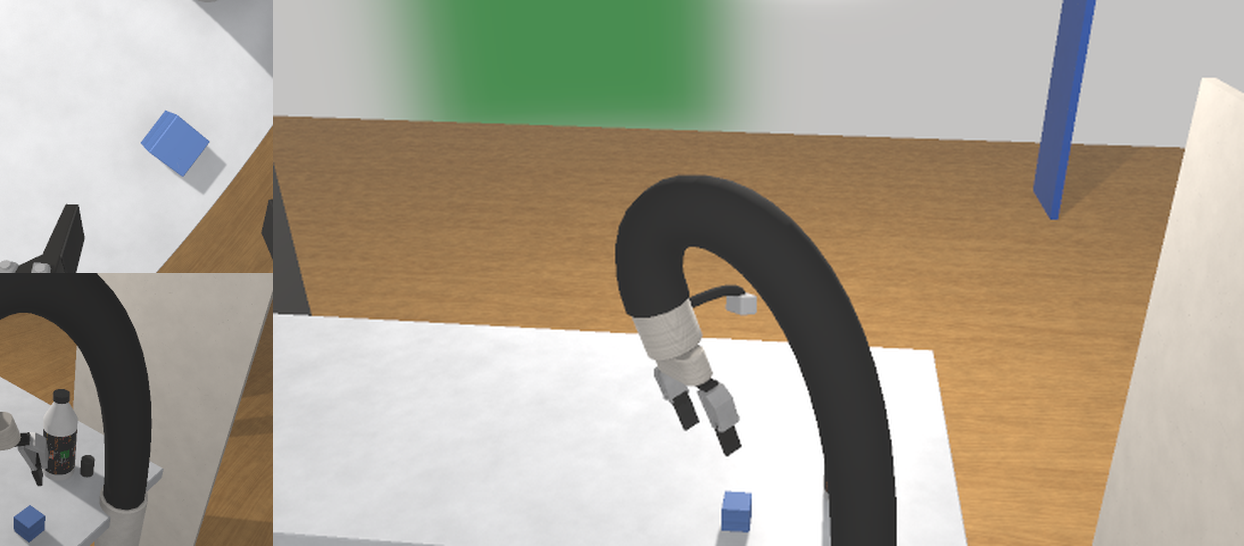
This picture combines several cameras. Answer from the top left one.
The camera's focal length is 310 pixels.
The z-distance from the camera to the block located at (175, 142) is 237mm.
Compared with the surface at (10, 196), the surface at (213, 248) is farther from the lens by 968mm.
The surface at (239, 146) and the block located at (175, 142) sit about 87mm from each other.
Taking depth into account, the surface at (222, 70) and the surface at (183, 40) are 46mm apart.
